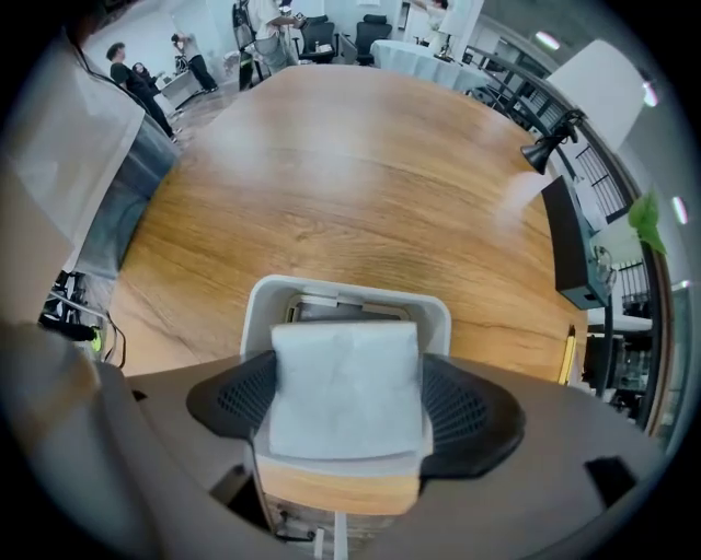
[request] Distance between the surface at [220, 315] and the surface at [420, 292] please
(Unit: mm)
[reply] 220 millimeters
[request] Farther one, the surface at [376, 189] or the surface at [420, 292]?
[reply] the surface at [376, 189]
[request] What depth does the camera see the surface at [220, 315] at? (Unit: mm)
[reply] 156 millimeters
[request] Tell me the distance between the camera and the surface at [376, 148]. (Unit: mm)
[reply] 212 millimeters
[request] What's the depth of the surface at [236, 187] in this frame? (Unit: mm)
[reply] 193 millimeters
